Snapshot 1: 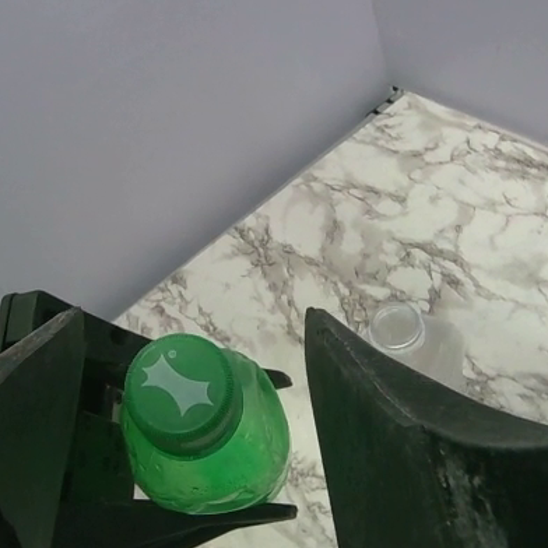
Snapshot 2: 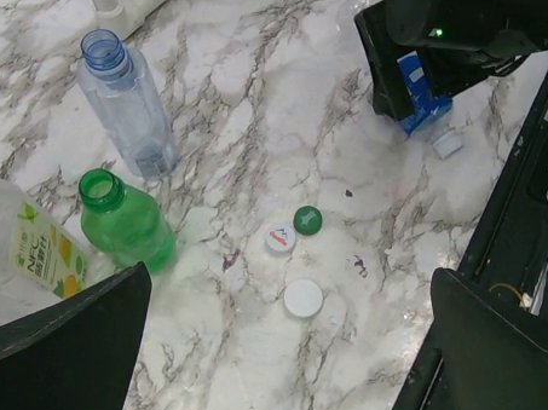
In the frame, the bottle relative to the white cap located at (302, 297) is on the left.
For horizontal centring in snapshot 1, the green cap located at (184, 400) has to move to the right.
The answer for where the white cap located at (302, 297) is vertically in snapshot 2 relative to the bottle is down.
